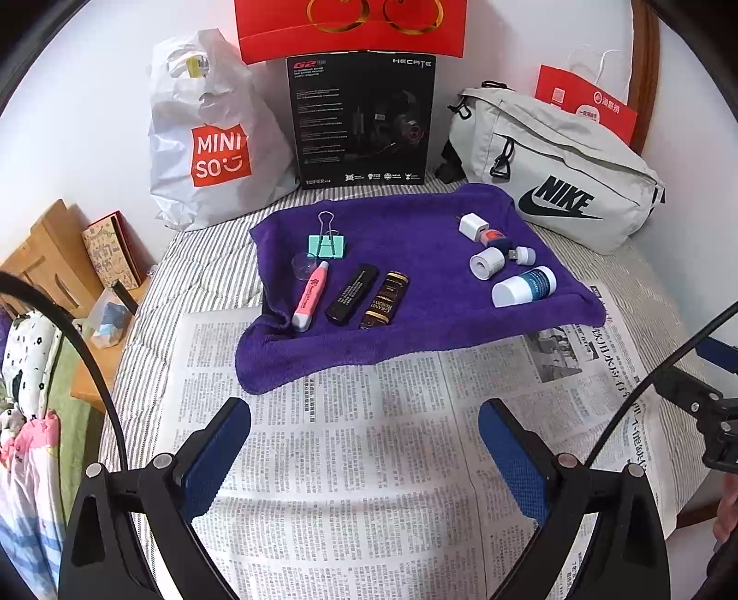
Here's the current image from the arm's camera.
what is distance of the grey Nike bag at (x=558, y=176) to the camera
Round it. Reply in plain English.
Roughly 12 inches from the viewpoint.
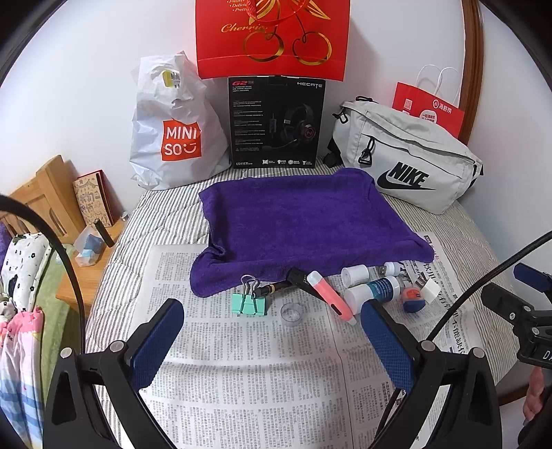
what is distance of the purple towel at (x=300, y=221) to the camera
Round it. Reply in plain English.
Roughly 15 inches from the viewpoint.
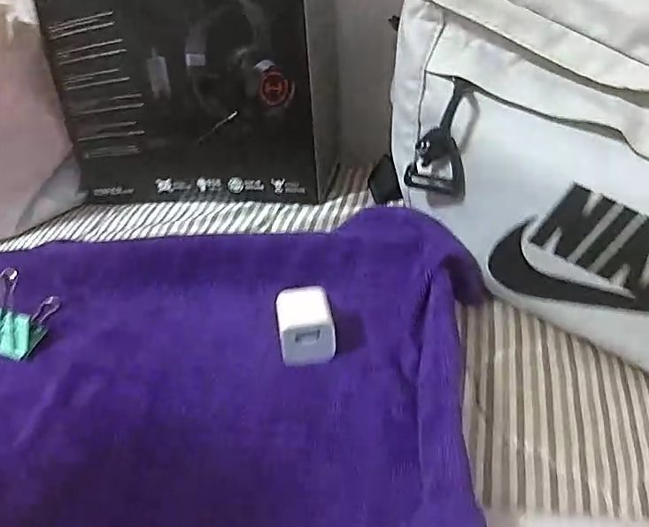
what is distance of the spot at pixel (x=302, y=109) to the camera
Round it. Reply in plain English.
Roughly 15 inches from the viewpoint.
